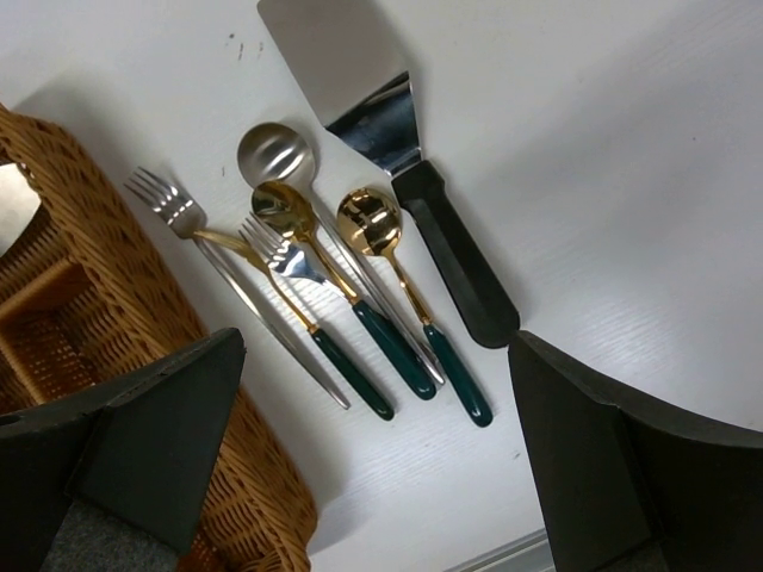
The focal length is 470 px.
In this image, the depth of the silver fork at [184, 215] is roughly 13.1 in.
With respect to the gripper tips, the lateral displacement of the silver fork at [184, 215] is 5.7 in to the left.
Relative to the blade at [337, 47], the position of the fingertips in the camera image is lower.
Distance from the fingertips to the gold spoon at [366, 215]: 6.4 in.
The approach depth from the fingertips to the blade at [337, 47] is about 9.0 in.
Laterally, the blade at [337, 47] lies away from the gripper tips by 1.2 in to the left.
